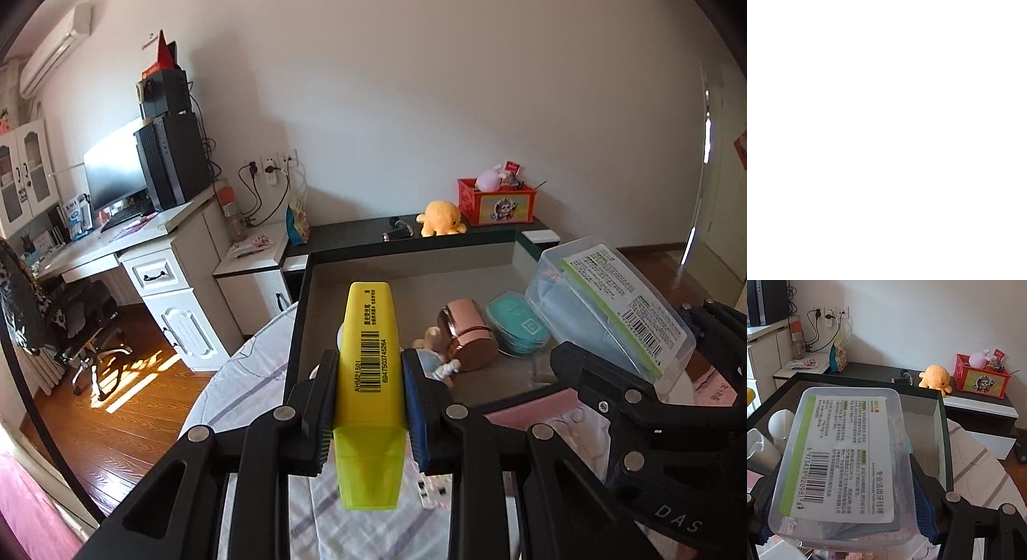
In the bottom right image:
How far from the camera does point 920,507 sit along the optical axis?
83 millimetres

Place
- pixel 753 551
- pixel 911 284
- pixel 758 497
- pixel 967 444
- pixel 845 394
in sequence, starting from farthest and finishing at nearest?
1. pixel 911 284
2. pixel 967 444
3. pixel 845 394
4. pixel 758 497
5. pixel 753 551

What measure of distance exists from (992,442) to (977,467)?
966 millimetres

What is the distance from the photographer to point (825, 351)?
4.411 ft

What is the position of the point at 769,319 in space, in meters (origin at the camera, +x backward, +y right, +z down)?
(-0.977, -0.680, -0.604)

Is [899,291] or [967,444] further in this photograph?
[899,291]

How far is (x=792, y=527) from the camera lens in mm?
65

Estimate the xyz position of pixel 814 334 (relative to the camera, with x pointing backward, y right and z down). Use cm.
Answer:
(-127.9, -48.3, -59.5)

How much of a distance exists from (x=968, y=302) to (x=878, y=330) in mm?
616

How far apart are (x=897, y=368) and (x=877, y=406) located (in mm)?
1280

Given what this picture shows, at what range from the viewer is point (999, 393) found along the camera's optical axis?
1.145 m

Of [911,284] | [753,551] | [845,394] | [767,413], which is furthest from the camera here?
[911,284]

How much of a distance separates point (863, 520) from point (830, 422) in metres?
0.052

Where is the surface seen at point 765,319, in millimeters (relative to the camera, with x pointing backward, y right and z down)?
(-945, -687, -586)

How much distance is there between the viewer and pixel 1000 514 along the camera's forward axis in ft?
0.226

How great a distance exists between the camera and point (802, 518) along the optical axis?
6.9 centimetres

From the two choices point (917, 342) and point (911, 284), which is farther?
point (917, 342)

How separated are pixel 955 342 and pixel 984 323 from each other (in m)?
0.245

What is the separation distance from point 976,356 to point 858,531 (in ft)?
4.130

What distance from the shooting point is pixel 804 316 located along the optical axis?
122.2 cm

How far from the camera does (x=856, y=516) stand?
2.85 inches

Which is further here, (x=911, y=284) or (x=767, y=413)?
(x=911, y=284)

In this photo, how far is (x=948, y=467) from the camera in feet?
0.757
